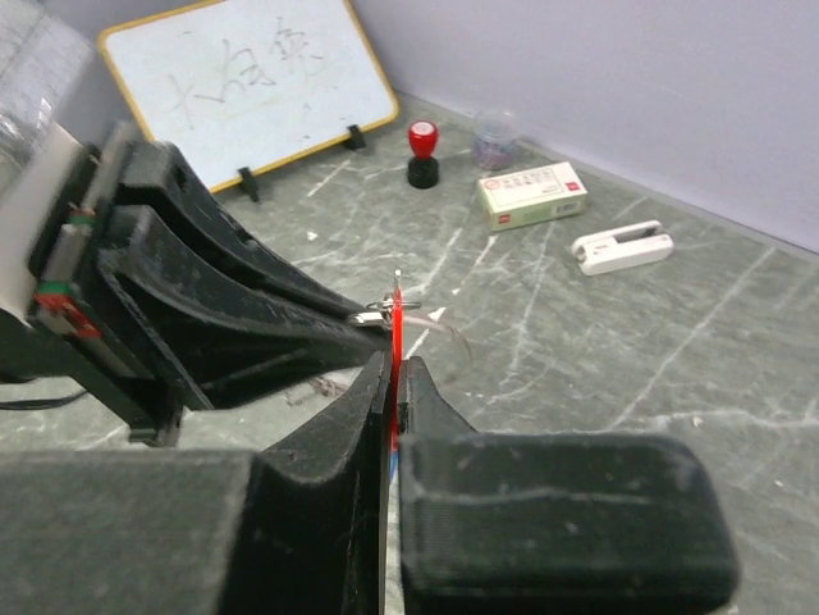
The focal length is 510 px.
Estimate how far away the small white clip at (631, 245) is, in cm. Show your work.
Real span ≈ 10.1 cm
Edges: (577, 258), (669, 237)
Span in the image = √((669 − 577)² + (258 − 237)²) = 94 px
Distance = focal length × real span ÷ span in the image = 510 × 10.1 ÷ 94 = 54.8 cm
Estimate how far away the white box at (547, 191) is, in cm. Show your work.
Real span ≈ 11.6 cm
Edges: (484, 206), (583, 184)
Span in the image = √((583 − 484)² + (206 − 184)²) = 101 px
Distance = focal length × real span ÷ span in the image = 510 × 11.6 ÷ 101 = 58.6 cm
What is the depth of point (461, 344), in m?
0.501
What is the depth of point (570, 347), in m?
0.496
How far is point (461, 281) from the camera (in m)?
0.542
